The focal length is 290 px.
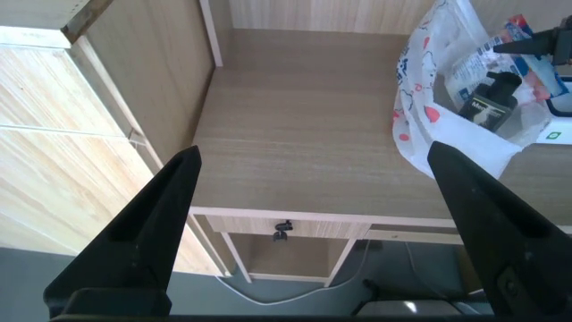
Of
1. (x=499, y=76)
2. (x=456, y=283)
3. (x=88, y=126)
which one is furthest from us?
(x=456, y=283)

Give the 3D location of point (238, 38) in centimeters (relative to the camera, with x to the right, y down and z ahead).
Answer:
(-10.2, -29.1, 67.2)

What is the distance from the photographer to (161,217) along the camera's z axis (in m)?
0.09

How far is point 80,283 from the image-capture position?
0.226ft

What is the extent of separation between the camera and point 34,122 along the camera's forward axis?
1.214ft

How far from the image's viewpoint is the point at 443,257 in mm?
1082

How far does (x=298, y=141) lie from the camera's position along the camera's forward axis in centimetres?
51.1

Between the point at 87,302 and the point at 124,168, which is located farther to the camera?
the point at 124,168

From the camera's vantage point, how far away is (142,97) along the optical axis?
0.38 meters

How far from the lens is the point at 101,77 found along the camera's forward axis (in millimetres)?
314

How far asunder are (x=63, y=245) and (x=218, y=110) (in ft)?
2.41

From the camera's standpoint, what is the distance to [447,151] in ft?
0.38

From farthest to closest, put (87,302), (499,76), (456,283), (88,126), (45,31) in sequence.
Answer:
(456,283), (499,76), (88,126), (45,31), (87,302)

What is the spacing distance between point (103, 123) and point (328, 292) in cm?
89.6

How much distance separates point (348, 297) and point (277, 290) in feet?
0.79

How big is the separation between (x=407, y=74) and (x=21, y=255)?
1.47m

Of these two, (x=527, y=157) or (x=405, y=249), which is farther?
(x=405, y=249)

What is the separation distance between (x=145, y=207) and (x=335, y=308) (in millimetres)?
1035

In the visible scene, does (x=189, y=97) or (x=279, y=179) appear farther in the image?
(x=189, y=97)

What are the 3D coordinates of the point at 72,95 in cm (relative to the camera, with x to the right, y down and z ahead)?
(-22.6, -7.8, 31.9)

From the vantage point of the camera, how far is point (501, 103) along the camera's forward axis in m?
0.43

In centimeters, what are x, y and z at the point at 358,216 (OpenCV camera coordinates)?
(11.0, 7.1, 43.5)

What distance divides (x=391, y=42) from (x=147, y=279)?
0.72m
